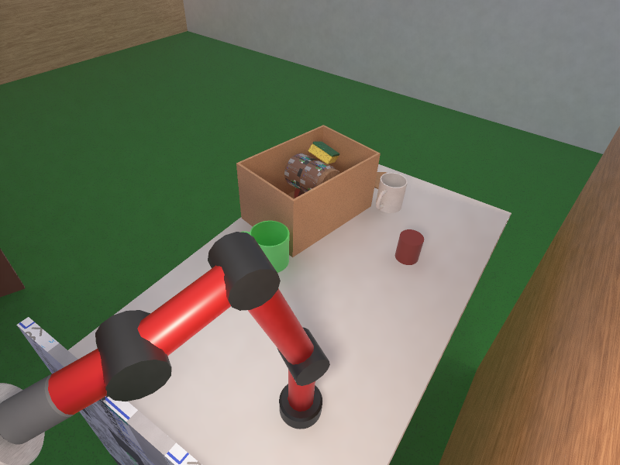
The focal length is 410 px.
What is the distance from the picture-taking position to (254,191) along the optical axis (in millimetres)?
980

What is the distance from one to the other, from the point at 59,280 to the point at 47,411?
68.36 inches

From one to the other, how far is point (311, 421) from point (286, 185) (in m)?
0.652

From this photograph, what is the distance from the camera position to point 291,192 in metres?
1.183

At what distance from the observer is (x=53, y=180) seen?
7.913 ft

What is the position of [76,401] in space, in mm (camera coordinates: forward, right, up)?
(365, -207, -149)

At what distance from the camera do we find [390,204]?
43.84 inches

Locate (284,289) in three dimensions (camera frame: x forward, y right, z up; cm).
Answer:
(91.5, -5.6, -12.7)

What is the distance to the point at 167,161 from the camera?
2.608 metres

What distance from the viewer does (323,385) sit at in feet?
2.457

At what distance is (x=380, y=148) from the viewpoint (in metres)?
2.837

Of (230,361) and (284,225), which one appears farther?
(284,225)

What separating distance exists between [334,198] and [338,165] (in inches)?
8.15

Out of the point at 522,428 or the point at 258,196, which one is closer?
the point at 522,428

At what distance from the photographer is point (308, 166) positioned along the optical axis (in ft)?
3.348

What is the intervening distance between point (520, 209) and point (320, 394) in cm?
209.9

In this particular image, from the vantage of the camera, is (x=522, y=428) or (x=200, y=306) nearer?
(x=200, y=306)
